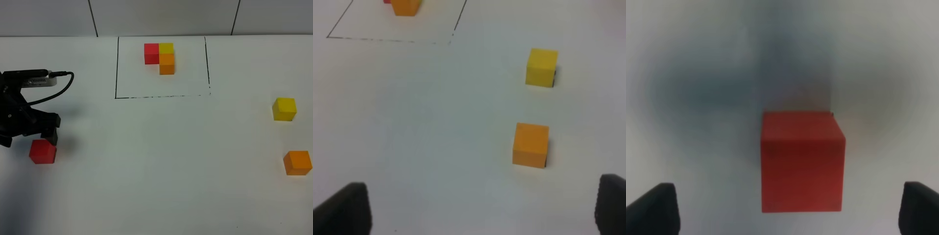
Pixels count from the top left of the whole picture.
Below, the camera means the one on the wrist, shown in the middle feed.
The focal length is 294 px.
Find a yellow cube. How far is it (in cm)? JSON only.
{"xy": [542, 66], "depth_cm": 41.9}
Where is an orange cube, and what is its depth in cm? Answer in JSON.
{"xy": [531, 144], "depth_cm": 34.4}
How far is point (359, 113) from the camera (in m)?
0.441
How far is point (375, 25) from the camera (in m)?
0.574
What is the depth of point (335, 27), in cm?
58.2
